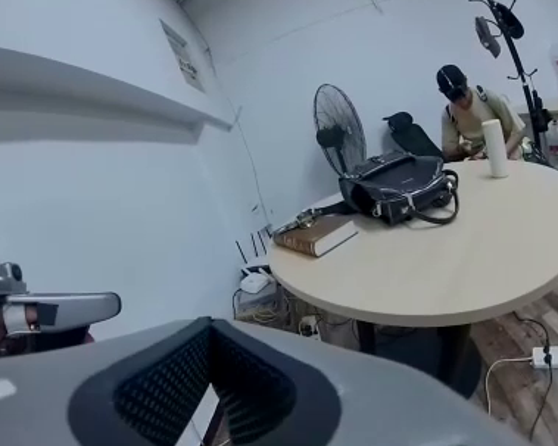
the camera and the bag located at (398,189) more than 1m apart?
no
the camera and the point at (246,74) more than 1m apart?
yes
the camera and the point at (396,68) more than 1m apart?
yes
